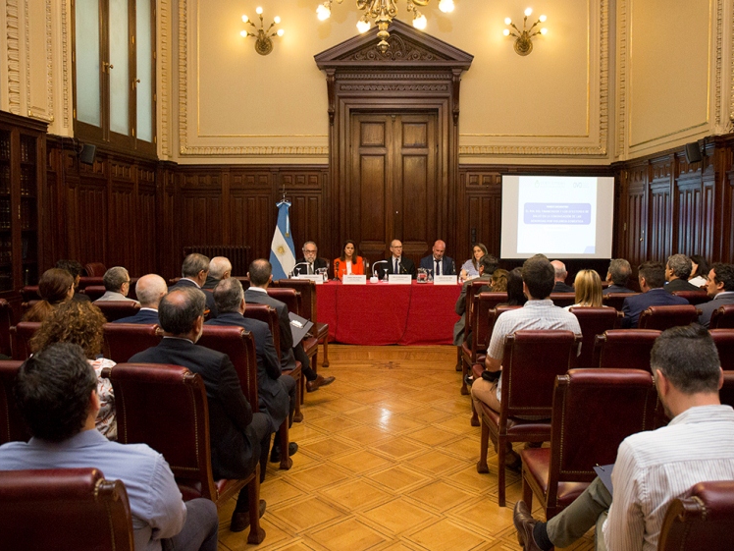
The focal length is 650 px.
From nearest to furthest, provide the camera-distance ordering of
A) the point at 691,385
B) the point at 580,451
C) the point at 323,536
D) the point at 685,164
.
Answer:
the point at 691,385, the point at 580,451, the point at 323,536, the point at 685,164

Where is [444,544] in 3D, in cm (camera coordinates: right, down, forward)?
(35, 121, 292)

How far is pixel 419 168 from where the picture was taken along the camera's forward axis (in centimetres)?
975

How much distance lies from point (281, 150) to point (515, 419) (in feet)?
24.1

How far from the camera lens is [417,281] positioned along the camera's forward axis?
7429 mm

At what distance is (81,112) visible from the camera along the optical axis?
23.9 ft

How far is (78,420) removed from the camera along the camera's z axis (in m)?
1.64

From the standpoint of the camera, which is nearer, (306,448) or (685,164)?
(306,448)

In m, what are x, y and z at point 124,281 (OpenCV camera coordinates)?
(-1.58, 0.04, 4.29)

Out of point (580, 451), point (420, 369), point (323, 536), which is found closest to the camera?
point (580, 451)

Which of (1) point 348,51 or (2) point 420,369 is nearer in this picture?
(2) point 420,369

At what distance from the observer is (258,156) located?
992cm

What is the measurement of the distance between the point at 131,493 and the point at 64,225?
604cm

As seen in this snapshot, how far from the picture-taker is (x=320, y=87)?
9721 millimetres

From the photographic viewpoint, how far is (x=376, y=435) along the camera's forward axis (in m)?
4.44

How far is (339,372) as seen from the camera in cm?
617

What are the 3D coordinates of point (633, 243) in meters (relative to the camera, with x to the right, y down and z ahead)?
(3.72, -0.45, 8.93)

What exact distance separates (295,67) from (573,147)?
170 inches

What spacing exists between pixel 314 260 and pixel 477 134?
3.29m

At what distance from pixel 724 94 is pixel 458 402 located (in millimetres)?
4368

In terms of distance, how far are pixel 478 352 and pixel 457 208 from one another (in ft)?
16.4

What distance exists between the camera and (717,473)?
1502 mm
